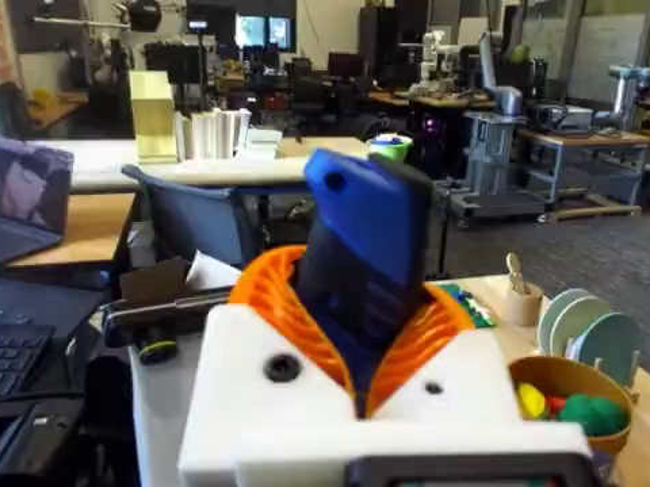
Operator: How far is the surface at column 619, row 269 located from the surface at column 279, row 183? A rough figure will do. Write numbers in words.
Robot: two hundred fifty-four centimetres
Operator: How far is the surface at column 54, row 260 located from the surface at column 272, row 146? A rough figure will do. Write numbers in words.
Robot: one hundred thirty-three centimetres
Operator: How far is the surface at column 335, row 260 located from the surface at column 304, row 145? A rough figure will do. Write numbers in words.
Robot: two hundred fifty-four centimetres
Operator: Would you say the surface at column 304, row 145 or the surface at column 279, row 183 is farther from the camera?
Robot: the surface at column 304, row 145
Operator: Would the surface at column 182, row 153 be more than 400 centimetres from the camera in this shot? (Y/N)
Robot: N
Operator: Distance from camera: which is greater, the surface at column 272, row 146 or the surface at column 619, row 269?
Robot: the surface at column 619, row 269
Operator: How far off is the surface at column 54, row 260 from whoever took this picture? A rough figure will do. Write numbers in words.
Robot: one hundred twenty-eight centimetres
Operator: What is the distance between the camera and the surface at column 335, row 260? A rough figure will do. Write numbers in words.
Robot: seventeen centimetres
